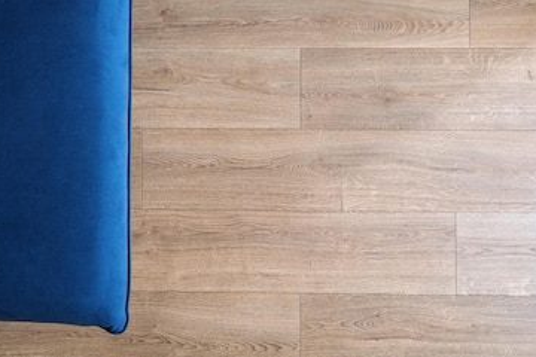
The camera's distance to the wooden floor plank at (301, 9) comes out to 2.99 meters.
